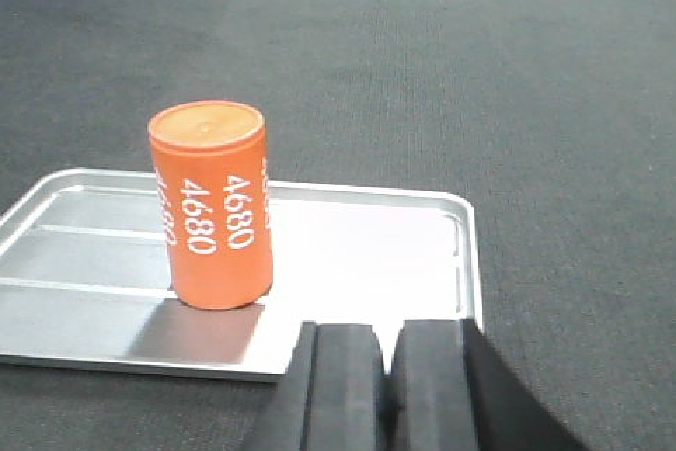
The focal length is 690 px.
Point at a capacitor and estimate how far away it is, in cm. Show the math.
Pixel: (211, 205)
Endpoints: (202, 102), (235, 308)
Size in pixels = √((235 - 202)² + (308 - 102)²) = 209 px
Actual size ≈ 9.0 cm
Distance from the camera = focal length × actual size / size in pixels = 690 × 9.0 / 209 = 29.7 cm
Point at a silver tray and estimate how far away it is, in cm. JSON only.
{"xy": [354, 256], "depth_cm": 34.0}
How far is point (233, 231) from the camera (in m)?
0.288
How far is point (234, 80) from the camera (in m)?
0.538
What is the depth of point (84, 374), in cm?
27.1
